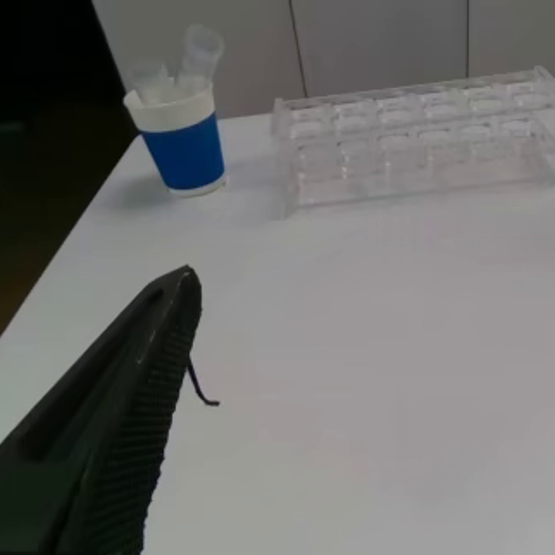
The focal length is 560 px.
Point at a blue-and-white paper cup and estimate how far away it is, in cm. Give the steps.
Location: (174, 123)
Opposite edges: (169, 103), (184, 193)
Size in the image = √((184 - 169)² + (193 - 103)²) = 91 px
True size ≈ 8.2 cm
Depth = focal length · true size / size in the image = 560 · 8.2 / 91 = 50.5 cm
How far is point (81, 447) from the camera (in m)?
0.07
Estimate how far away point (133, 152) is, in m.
0.62
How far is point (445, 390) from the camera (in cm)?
31.6
